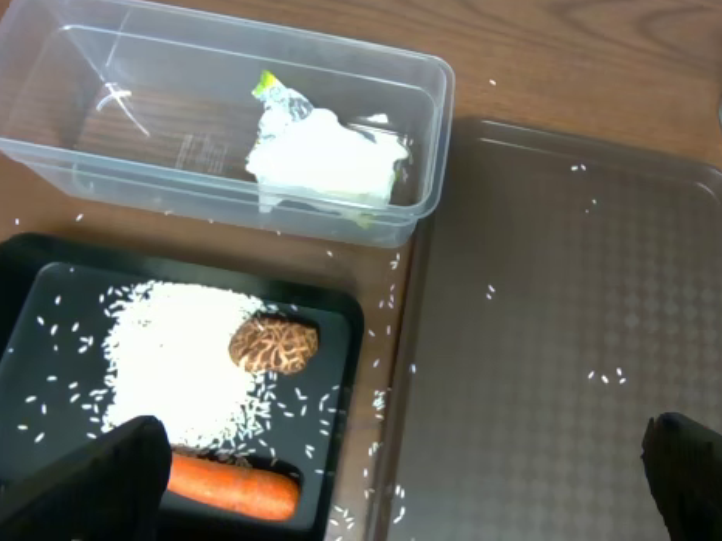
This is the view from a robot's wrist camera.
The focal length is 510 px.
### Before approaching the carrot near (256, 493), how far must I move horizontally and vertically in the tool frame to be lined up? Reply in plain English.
Move 10.1 cm left and 21.1 cm down.

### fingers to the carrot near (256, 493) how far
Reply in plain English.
28.3 cm, roughly.

